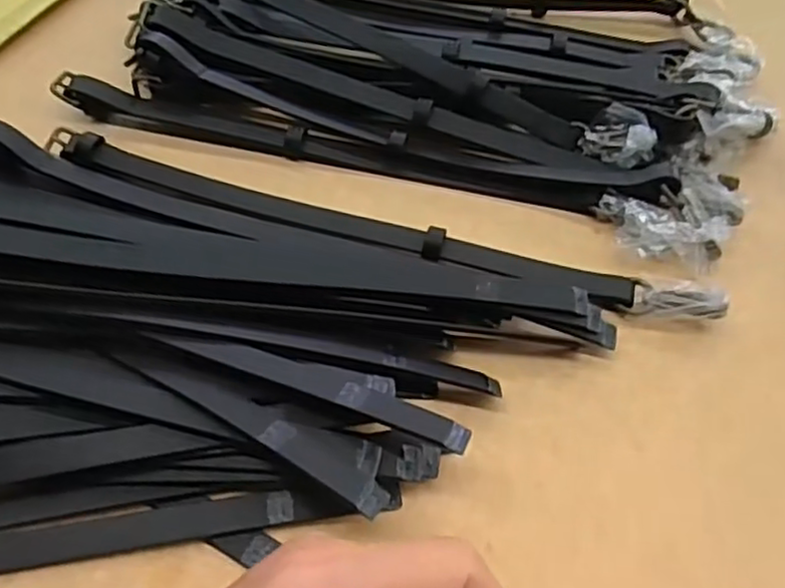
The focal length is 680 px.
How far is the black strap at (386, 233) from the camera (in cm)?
38.5
